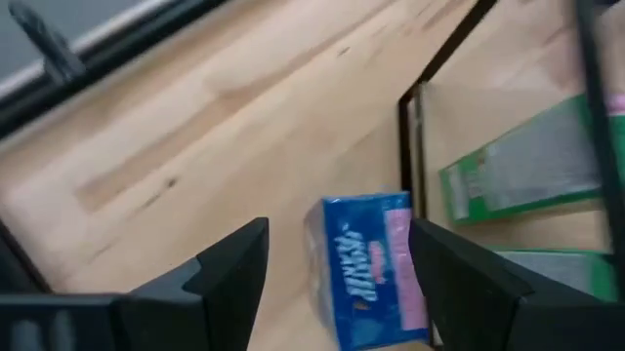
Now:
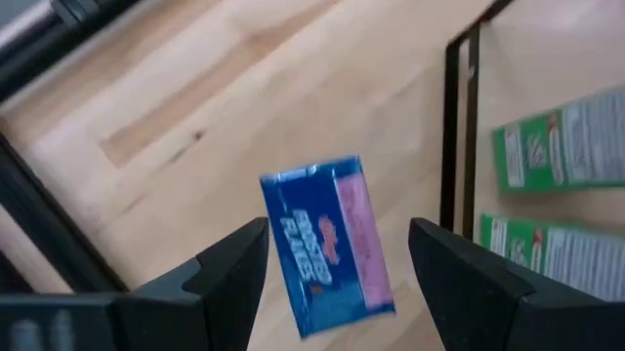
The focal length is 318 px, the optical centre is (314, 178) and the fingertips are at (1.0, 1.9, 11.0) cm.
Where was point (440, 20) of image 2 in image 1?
[391, 82]
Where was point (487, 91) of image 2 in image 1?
[431, 137]
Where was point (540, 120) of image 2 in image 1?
[471, 157]
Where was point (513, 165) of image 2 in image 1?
[458, 199]
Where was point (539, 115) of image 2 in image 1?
[470, 153]
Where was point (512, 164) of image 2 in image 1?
[457, 198]
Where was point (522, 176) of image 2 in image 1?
[467, 209]
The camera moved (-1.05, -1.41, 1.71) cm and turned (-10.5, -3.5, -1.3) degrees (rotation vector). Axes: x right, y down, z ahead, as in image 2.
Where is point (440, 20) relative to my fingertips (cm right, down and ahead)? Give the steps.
In image 1: (391, 82)
Lens distortion: small, but the shift is too small to rely on once the turn is undone
Depth ≈ 26.1 cm
Right of the camera ≈ 10.5 cm
Down from the camera ≈ -13.1 cm
From the fingertips = (right, down, depth) − fingertips = (10.5, -13.1, 26.1) − (1.0, 1.9, 11.0) = (9.5, -15.0, 15.1) cm
Would the fingertips close on that exact spot? no
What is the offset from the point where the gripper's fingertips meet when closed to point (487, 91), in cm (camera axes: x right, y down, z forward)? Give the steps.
In image 1: (431, 137)
Lens distortion: small
With the camera's turn undone = (431, 137) rotated by (10.5, 3.5, 1.3) degrees = (461, 77)
Disparity in x = 461 − 487 = -26 px
Pixels from centre = 461 − 314 = 147 px
Depth = (focal length × move right − pixels from centre × move ahead) ÷ disparity = (318 × (-1.05) − 147 × 1.71) ÷ (-26) = (-333.9 − 251.37) ÷ (-26) = -585.27 ÷ (-26) = 22.5 cm
Right of the camera ≈ 12.4 cm
Down from the camera ≈ -6.2 cm
From the fingertips = (right, down, depth) − fingertips = (12.4, -6.2, 22.5) − (1.0, 1.9, 11.0) = (11.4, -8.1, 11.5) cm
Would the fingertips close on that exact spot? no
